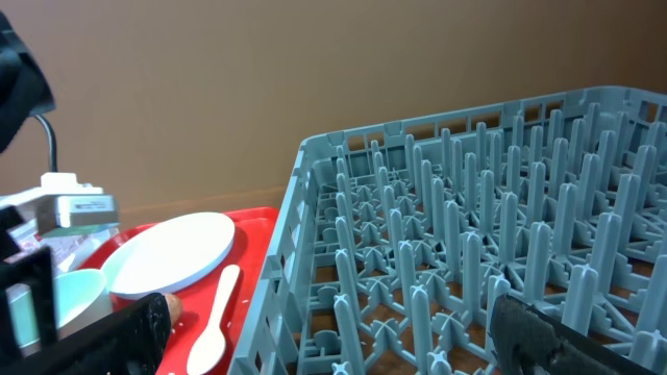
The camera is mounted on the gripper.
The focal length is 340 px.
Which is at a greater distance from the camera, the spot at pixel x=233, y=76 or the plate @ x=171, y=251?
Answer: The spot at pixel x=233, y=76
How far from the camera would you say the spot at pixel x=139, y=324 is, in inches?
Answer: 3.2 in
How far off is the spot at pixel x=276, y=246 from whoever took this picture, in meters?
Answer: 0.285 m
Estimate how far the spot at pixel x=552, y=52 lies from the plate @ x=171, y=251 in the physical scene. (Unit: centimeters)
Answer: 65.7 cm
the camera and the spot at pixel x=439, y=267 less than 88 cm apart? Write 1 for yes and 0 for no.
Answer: 1
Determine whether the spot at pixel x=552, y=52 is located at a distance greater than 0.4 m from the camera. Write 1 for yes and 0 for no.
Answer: 1
